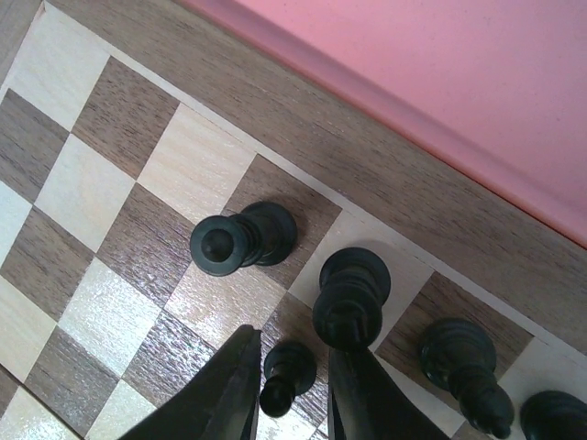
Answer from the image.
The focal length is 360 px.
Please estimate how far the black pawn seen at (286, 371) lies from pixel (27, 155).
Options: 16.3 centimetres | 5.9 centimetres | 8.2 centimetres | 11.6 centimetres
Answer:
11.6 centimetres
hey which is further back, pixel (81, 259) or the black pawn seen at (286, 371)
Options: the black pawn seen at (286, 371) | pixel (81, 259)
Answer:
pixel (81, 259)
what is distance between pixel (396, 244) and pixel (113, 38)
Options: 11.2 centimetres | 2.4 centimetres | 5.2 centimetres
Answer:
11.2 centimetres
What's the depth to pixel (113, 38)?
Options: 51.0 centimetres | 24.5 centimetres | 11.7 centimetres
Answer:
11.7 centimetres
Please tell me whether pixel (27, 155) or pixel (396, 244) is farther from the camera.
Options: pixel (396, 244) | pixel (27, 155)
Answer:
pixel (27, 155)
